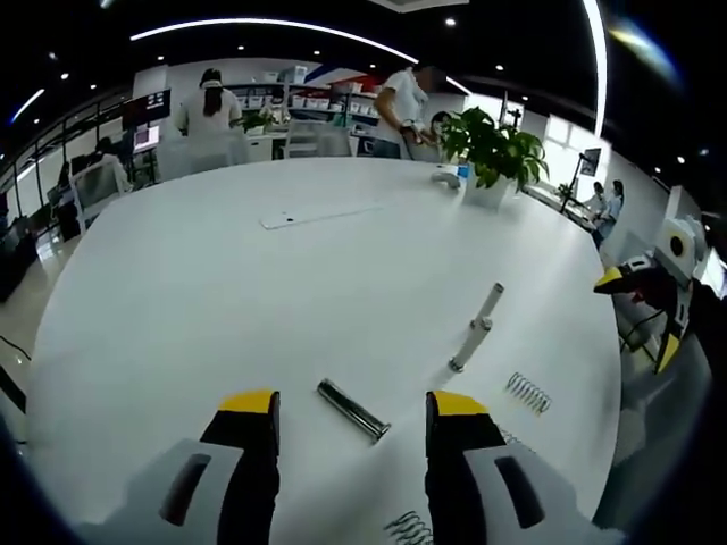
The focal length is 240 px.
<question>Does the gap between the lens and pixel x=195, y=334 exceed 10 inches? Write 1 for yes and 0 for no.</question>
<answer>0</answer>
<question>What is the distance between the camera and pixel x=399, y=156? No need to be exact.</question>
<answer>Somewhere near 142 centimetres.</answer>
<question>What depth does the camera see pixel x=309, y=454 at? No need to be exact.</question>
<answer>The camera is 13 centimetres from pixel x=309, y=454.</answer>
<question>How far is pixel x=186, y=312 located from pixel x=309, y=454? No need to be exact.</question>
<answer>Just about 18 centimetres.</answer>
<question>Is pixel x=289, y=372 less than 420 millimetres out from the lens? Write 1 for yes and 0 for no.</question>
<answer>1</answer>
